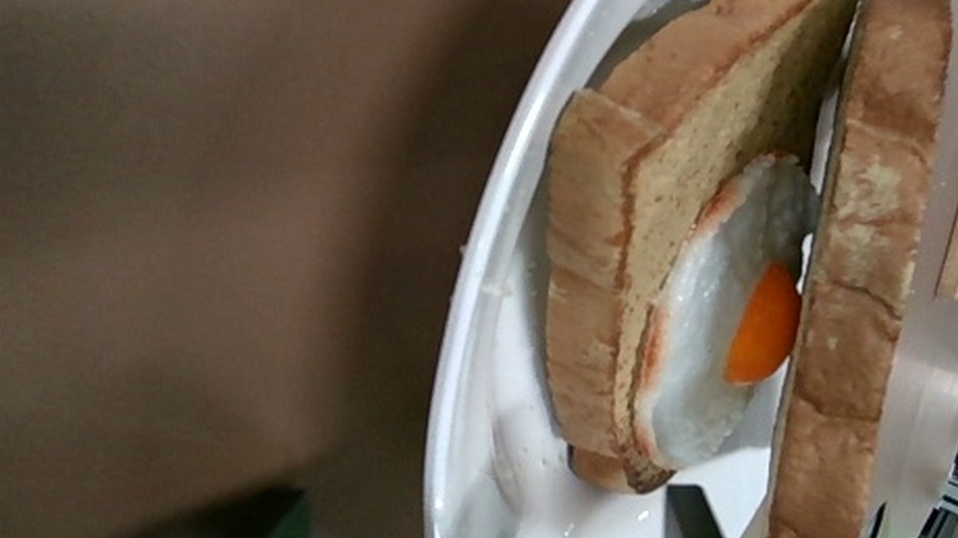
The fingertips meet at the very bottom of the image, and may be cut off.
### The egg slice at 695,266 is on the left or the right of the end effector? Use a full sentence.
The side of the gripper that the egg slice at 695,266 is on is the right.

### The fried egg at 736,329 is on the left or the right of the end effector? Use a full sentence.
The side of the gripper that the fried egg at 736,329 is on is the right.

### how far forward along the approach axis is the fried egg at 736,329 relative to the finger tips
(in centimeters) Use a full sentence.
The approach depth from the fingertips to the fried egg at 736,329 is about 3.0 cm.

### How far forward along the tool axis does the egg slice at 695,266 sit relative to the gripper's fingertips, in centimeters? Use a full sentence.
In the pointing direction, the distance still to close between the jaws and the egg slice at 695,266 is 1.0 cm.

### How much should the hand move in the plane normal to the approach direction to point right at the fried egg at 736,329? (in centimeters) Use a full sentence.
The in-plane displacement from the gripper axis to the fried egg at 736,329 amounts to 5.8 cm right and 3.2 cm up.

